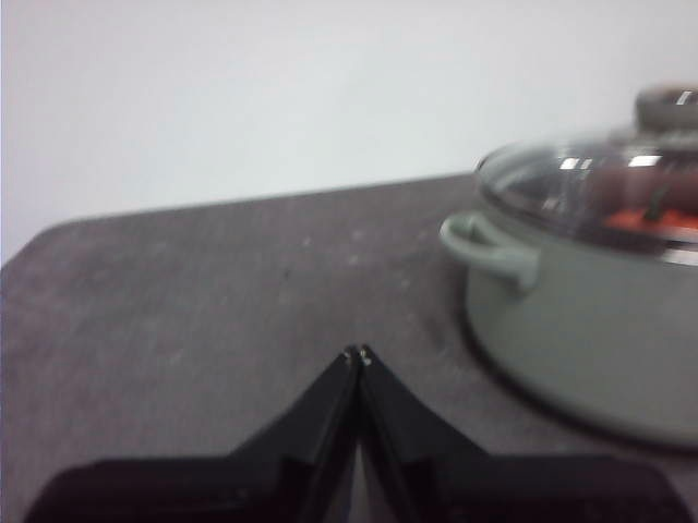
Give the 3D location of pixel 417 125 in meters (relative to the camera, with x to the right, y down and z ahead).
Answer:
(0.098, -0.222, 0.804)

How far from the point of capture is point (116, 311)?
0.500 meters

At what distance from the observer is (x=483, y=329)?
35.6 centimetres

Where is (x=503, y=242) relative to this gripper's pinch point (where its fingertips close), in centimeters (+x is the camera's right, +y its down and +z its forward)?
(9.0, -3.9, 17.1)

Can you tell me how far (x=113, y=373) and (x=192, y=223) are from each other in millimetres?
340

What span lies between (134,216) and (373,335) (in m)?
0.504

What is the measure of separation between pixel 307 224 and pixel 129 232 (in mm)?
253

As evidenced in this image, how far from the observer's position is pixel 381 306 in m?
0.473

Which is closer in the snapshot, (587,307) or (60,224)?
(587,307)

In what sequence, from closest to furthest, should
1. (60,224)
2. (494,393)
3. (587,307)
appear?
(587,307)
(494,393)
(60,224)

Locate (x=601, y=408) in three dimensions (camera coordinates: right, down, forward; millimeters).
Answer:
(142, 85, 288)

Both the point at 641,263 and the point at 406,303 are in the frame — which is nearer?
the point at 641,263

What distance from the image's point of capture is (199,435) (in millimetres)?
342

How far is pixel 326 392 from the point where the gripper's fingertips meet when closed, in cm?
3.2

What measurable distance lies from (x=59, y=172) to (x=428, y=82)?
56.7 cm

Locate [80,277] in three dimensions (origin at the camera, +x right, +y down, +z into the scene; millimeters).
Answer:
(-321, 17, 577)

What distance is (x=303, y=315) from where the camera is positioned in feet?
1.538

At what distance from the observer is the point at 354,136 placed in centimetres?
79.0

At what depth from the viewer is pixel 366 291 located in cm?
50.1

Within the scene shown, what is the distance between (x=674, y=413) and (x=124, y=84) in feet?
2.413

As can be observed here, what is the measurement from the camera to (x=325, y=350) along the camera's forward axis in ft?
1.372

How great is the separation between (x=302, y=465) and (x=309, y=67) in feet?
2.424

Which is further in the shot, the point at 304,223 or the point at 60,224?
the point at 60,224

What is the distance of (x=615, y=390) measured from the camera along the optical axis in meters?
0.278

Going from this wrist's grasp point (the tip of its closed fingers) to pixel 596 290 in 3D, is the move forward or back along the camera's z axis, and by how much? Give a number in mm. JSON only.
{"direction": "forward", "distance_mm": 132}

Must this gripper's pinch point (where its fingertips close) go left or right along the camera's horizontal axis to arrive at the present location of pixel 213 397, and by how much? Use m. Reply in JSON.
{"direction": "left", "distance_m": 0.108}

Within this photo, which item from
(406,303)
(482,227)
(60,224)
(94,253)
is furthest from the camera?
(60,224)
